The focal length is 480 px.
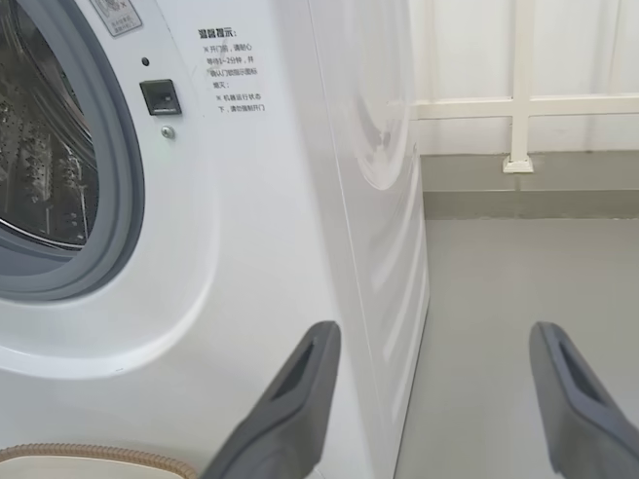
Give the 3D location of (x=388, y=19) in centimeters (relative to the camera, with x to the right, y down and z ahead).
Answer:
(6.9, -22.2, 49.2)

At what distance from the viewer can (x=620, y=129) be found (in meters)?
1.089

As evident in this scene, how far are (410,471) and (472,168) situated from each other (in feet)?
2.592

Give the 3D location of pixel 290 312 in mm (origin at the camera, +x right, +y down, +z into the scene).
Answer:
(-21, 54, 366)

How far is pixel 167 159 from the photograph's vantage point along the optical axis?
35.0 centimetres

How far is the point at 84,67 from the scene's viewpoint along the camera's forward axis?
33.0cm

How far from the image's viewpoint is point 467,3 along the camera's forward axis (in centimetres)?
98.2

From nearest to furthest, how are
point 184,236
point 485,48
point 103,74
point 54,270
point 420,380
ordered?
point 103,74 < point 184,236 < point 54,270 < point 420,380 < point 485,48

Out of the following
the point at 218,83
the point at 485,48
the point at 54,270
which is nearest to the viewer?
the point at 218,83

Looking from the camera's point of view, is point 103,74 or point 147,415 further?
point 147,415

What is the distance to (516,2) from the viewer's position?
0.935m

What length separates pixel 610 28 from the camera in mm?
922

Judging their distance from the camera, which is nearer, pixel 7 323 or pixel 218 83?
pixel 218 83

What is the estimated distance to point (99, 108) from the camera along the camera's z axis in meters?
0.342

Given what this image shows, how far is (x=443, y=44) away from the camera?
1.037m

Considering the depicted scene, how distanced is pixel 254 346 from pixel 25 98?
1.607ft

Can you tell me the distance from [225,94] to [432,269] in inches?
27.55

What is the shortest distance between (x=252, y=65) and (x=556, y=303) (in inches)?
26.78

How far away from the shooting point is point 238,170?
1.037ft

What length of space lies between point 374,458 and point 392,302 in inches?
6.14

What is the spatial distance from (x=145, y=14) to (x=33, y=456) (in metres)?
0.453

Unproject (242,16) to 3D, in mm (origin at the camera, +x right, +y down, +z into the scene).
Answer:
(-39, -116, 267)
